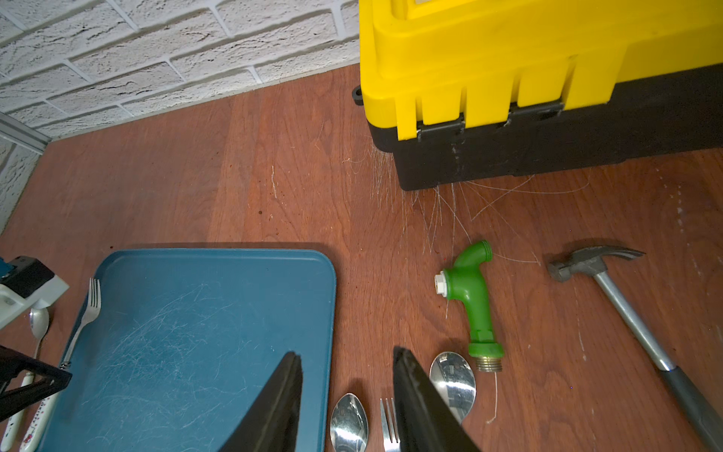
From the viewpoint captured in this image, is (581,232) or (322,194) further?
(322,194)

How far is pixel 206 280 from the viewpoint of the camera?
331 millimetres

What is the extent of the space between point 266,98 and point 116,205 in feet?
1.024

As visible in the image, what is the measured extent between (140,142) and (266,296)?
420 mm

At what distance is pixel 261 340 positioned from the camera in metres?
0.282

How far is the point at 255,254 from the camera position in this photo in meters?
0.322

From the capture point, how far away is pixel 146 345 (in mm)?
321

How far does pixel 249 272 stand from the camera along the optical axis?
1.040 feet

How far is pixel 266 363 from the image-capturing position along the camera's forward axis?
272 mm

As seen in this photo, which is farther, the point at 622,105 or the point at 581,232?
the point at 581,232

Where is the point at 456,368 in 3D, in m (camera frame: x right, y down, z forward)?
(0.089, 0.114, 0.212)

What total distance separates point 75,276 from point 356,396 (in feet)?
1.565

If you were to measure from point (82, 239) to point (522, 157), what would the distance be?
0.651m

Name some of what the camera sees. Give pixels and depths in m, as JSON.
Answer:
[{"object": "hammer", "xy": [599, 270], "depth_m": 0.210}, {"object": "green hose fitting", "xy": [470, 298], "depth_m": 0.220}]

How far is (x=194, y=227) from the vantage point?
0.371 metres

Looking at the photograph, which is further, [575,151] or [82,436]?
[82,436]

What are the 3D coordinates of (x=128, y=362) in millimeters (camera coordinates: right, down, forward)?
(-279, 166, 319)

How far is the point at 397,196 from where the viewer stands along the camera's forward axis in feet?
0.974
